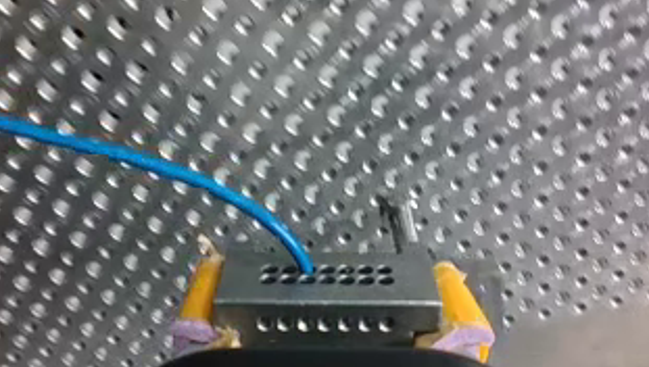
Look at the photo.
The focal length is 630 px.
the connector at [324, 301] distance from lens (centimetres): 11.4
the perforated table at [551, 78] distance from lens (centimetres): 28.1
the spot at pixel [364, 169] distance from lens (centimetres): 30.3
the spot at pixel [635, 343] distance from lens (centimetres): 37.4
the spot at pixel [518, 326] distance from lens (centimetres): 36.3
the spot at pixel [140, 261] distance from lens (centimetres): 32.8
